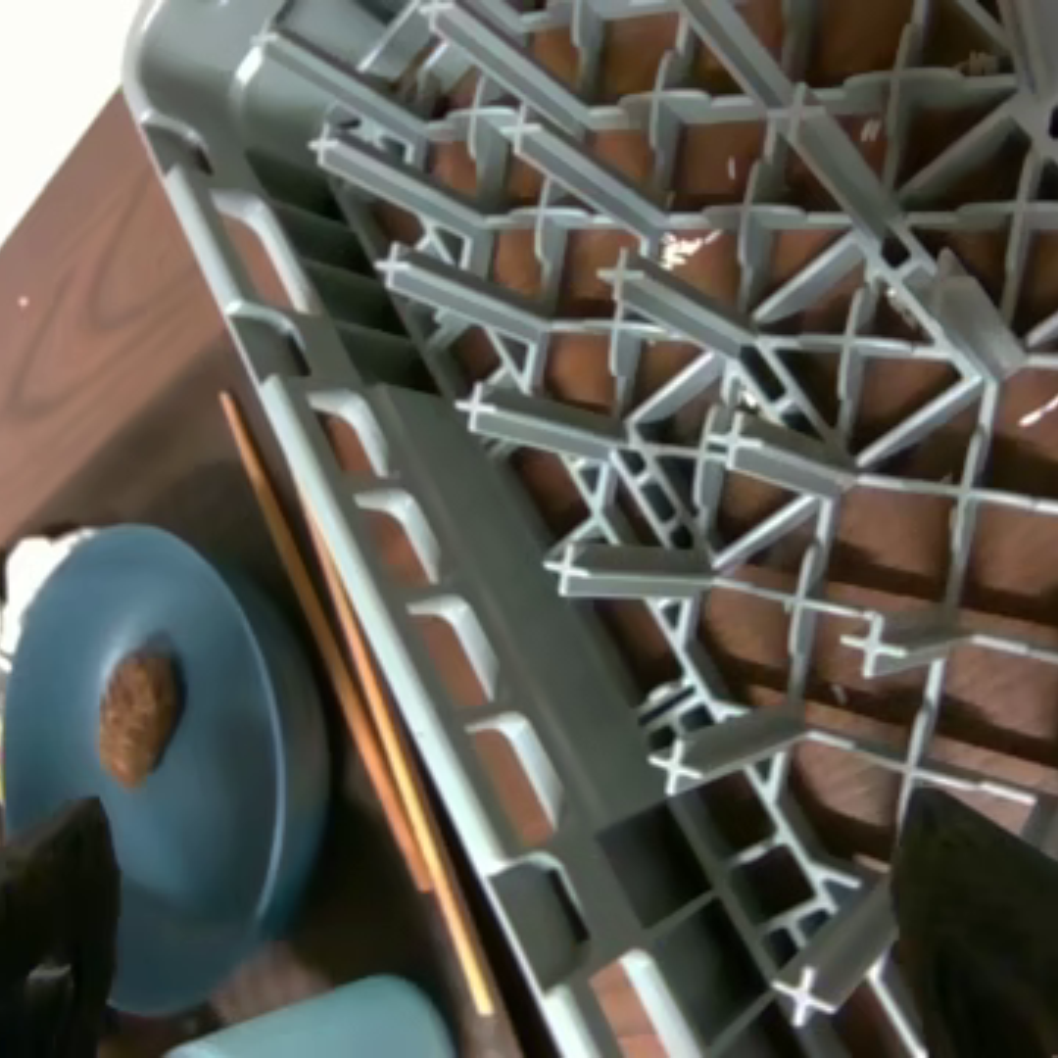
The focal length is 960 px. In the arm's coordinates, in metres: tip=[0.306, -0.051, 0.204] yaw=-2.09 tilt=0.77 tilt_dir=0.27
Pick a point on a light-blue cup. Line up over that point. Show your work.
Light-blue cup: pixel (377, 1015)
Spot straight below the gripper: (930, 704)
Error right in the picture ≈ -0.203 m
Error up in the picture ≈ -0.132 m
Picture right, in the arm's axes = (cos(yaw), sin(yaw)) = (cos(-2.09), sin(-2.09)) = (-0.496, -0.868)
Picture up, in the arm's axes = (-sin(yaw), cos(yaw)) = (0.868, -0.496)
Move = error right · picture right + error up · picture up = -0.203 · (-0.496, -0.868) + (-0.132) · (0.868, -0.496) = (-0.014, 0.242) m
Target = tip + move = (0.306, -0.051) + (-0.014, 0.242) = (0.292, 0.191) m
Distance to move = √((-0.014)² + 0.242²) = 0.242 m
Lined up before the move (within 0.02 m)? 0.242 ≥ 0.02, so no
